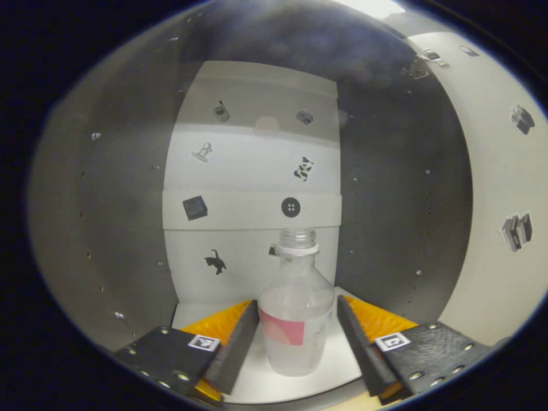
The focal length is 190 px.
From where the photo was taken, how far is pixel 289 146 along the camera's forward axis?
1.229ft

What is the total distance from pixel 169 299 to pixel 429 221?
1.468 feet

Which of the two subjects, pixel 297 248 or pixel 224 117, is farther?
pixel 224 117

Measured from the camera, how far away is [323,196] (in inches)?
15.36

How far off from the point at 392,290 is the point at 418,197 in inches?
7.37

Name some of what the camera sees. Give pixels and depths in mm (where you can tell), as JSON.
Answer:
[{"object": "cabinet", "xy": [121, 228]}, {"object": "upright bottle", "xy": [297, 308], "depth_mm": 113}]

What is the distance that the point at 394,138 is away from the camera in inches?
9.66

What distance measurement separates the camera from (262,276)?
0.352 meters

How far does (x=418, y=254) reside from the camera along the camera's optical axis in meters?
0.198

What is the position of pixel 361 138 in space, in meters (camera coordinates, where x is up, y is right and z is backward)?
(0.164, 0.179, -0.329)

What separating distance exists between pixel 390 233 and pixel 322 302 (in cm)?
21.7

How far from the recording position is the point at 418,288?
0.185m

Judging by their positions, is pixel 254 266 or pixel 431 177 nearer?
pixel 431 177

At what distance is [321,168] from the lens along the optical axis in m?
0.394

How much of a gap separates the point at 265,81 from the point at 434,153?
1.357 ft

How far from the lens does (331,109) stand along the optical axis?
408 millimetres

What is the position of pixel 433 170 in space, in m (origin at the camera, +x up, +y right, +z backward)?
(0.058, 0.220, -0.178)

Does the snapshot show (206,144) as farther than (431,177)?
Yes
